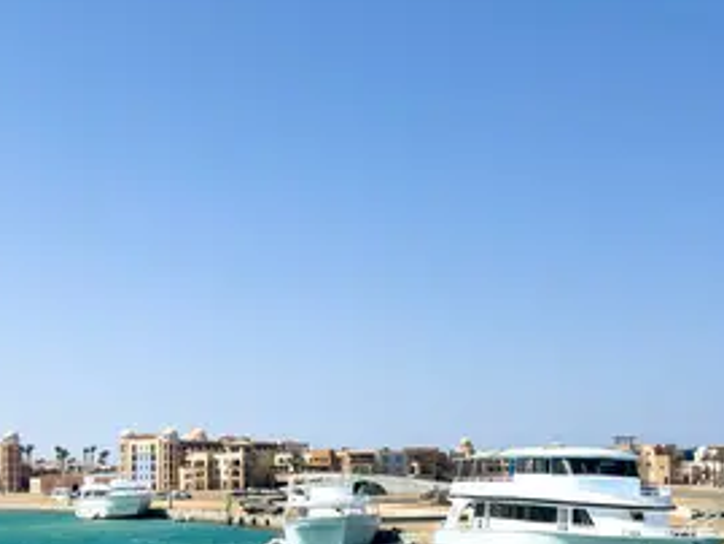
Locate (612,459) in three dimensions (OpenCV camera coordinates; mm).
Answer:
(10923, 8260, 44986)

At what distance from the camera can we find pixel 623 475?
148 feet

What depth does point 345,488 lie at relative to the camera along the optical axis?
2851 inches

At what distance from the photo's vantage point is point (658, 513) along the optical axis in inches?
1694

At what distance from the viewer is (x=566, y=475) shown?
44624 mm

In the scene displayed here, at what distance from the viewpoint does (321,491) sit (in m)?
71.0

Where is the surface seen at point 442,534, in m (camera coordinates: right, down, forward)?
(4.21, 13.79, 53.49)

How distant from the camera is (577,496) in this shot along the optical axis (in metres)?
43.4

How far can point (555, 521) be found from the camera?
44528 millimetres

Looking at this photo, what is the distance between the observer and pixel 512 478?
158 feet

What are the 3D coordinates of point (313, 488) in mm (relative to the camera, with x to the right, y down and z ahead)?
(-3449, 15573, 73078)

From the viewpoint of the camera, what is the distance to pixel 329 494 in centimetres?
7047
